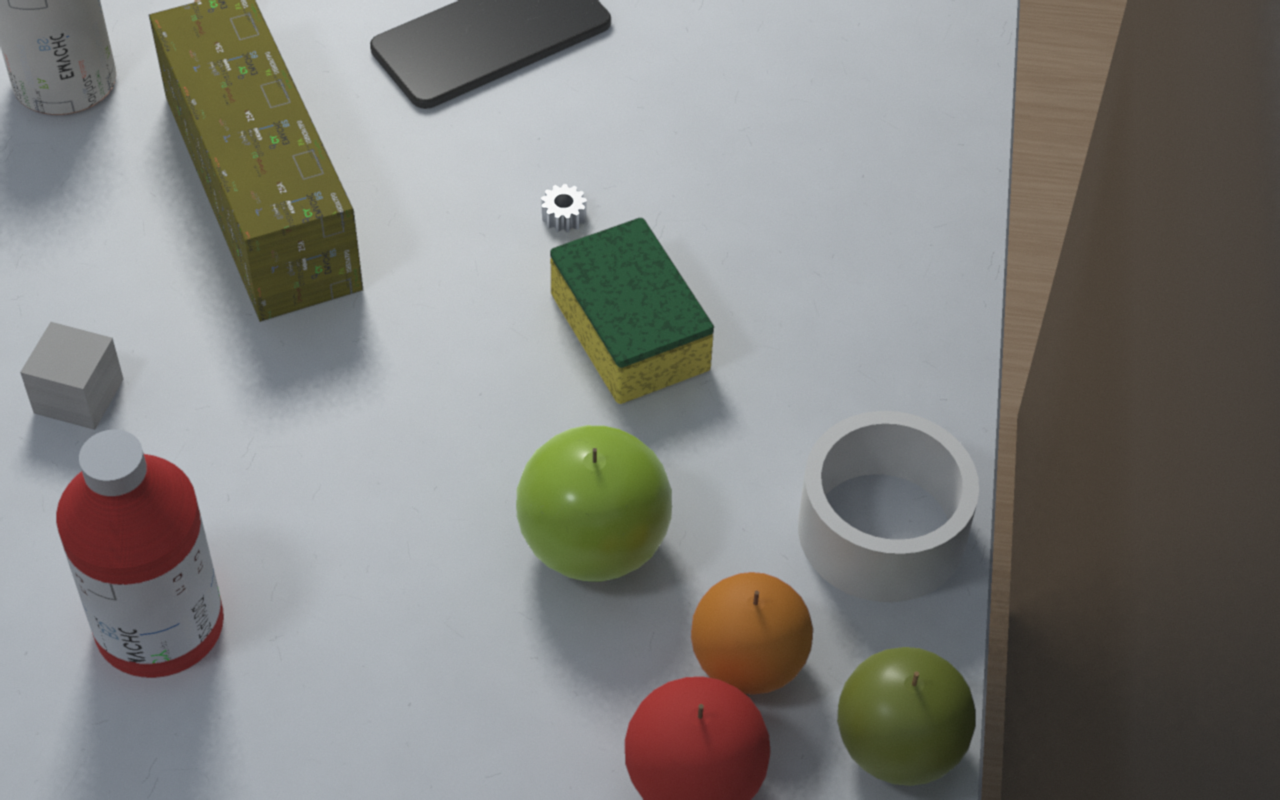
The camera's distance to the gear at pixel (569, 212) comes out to 4.4 ft.
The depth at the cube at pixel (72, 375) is 4.0 ft.
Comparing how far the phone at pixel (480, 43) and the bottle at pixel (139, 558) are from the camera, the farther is the phone.
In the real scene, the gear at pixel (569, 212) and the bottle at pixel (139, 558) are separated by 1.3 ft, point to point.
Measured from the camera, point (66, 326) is 4.1 ft away.
